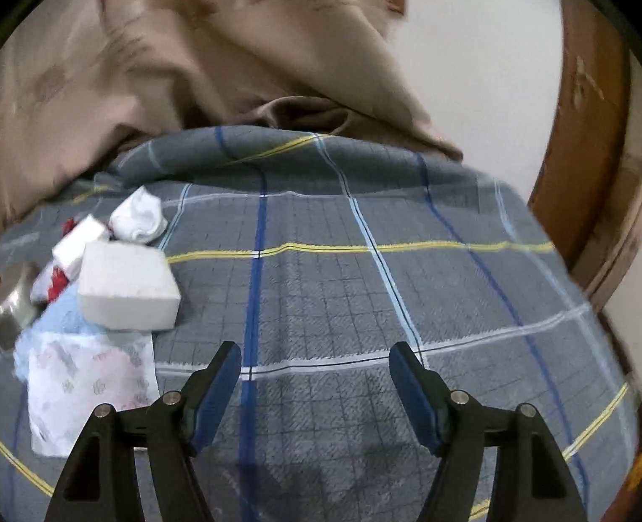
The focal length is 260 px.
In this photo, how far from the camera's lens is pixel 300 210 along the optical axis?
0.278 meters

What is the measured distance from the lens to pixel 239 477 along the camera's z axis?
86 millimetres

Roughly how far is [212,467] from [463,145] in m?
0.614

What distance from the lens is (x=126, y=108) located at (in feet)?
0.937

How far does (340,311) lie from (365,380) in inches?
2.09

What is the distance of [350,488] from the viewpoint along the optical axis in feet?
0.278

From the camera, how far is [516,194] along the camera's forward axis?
0.927 feet

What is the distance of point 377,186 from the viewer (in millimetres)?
310

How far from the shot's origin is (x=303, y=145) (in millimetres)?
268

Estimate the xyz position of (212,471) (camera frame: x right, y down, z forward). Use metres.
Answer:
(-0.053, 0.101, 0.087)

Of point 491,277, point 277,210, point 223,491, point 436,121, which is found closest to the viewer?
point 223,491

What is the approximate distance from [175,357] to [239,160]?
0.239 metres

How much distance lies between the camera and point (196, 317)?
0.535ft

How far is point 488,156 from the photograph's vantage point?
0.463m

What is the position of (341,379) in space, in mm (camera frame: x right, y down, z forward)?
(11, 66, 134)

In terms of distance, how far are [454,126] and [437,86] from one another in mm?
92

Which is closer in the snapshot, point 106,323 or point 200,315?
point 106,323

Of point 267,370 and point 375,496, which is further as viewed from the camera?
point 267,370

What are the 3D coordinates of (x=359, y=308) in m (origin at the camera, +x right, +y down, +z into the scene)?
(0.026, 0.033, 0.175)

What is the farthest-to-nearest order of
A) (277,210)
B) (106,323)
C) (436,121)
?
(436,121)
(277,210)
(106,323)

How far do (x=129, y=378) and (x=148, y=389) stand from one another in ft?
0.042

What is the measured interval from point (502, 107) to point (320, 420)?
62.5 centimetres

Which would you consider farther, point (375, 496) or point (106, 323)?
point (106, 323)
